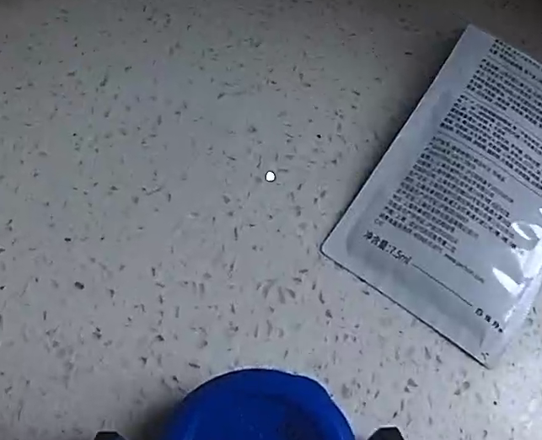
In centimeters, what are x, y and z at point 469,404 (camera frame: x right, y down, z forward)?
(4.9, 4.3, 11.2)

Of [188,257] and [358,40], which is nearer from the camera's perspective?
[188,257]

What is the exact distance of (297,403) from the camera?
98mm

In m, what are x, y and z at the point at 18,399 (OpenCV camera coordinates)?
(-0.063, 0.043, 0.112)

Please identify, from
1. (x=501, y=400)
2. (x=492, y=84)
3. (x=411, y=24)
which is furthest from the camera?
(x=411, y=24)

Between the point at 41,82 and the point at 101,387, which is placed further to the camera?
the point at 41,82

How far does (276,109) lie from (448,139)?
51 millimetres

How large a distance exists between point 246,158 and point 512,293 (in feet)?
0.265

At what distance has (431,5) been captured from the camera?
17.9 centimetres

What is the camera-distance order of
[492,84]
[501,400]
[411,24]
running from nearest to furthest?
[501,400], [492,84], [411,24]

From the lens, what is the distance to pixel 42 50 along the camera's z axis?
6.64 inches

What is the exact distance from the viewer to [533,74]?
144 millimetres

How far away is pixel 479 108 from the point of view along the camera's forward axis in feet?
0.468

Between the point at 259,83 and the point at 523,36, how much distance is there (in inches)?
4.19

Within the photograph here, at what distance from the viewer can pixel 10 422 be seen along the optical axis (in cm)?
10.9

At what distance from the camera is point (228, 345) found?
119 mm

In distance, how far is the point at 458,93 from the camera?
14.6cm

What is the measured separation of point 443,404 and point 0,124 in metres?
0.156

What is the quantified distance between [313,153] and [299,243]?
2.8 centimetres

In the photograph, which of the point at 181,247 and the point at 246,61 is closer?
the point at 181,247

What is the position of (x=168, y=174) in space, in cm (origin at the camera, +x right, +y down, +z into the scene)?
(-2.8, -1.3, 14.2)

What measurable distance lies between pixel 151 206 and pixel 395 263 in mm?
66

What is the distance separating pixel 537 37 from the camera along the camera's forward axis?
0.175 m
